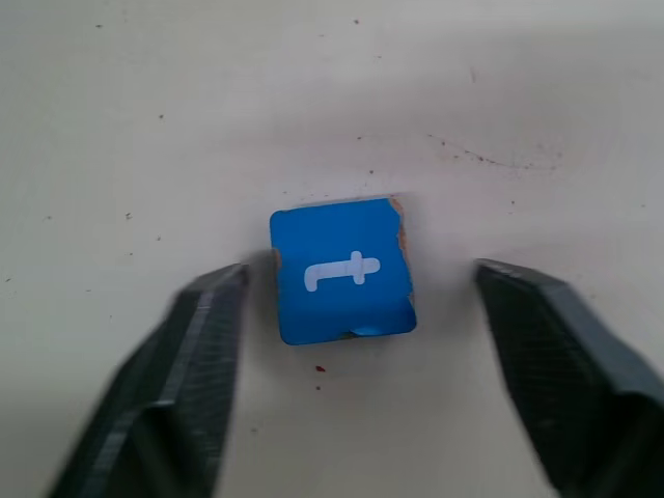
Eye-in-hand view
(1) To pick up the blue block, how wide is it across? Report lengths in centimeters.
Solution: 3.1 centimeters
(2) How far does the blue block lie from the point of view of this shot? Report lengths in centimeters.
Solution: 9.8 centimeters
